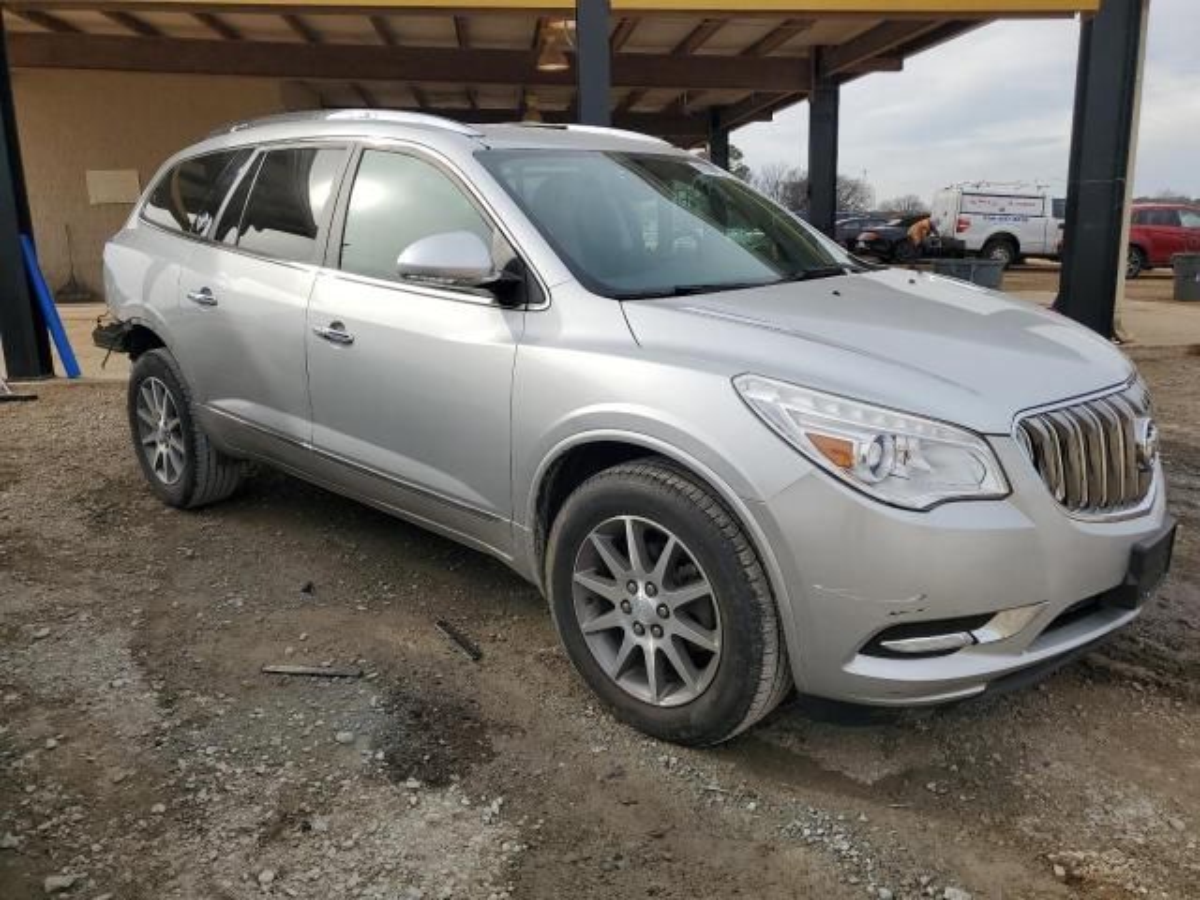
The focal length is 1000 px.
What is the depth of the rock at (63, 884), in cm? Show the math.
Edges: (43, 885), (78, 884)
Physical size ≈ 8.3 cm
Apparent size = √((78 − 43)² + (885 − 884)²) = 35 px
Depth = focal length × physical size ÷ apparent size = 1000 × 8.3 ÷ 35 = 237.1 cm
